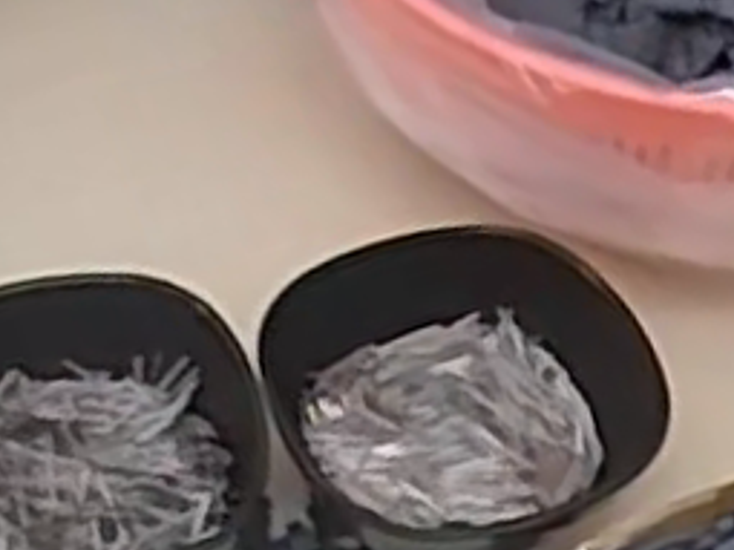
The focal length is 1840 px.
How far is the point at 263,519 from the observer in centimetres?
53.0

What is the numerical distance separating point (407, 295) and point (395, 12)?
0.086m

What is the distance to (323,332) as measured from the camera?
54.4 centimetres

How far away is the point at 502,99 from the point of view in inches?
20.68

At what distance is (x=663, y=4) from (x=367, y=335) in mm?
144

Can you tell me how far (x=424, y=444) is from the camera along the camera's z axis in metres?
0.524

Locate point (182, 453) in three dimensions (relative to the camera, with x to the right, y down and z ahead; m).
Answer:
(-0.051, 0.050, 0.517)

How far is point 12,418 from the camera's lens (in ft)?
1.716

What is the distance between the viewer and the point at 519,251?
556mm

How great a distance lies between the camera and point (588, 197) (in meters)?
0.547

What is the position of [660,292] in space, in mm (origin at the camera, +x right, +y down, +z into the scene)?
(93, 5, 581)

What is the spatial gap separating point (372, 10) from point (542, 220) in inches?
3.31

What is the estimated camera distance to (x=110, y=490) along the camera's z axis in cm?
50.3

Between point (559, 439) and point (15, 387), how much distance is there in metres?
0.158

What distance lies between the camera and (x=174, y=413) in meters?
0.531

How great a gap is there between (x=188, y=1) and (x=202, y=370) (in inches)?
8.56

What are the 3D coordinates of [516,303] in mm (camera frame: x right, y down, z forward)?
(45, 9, 557)
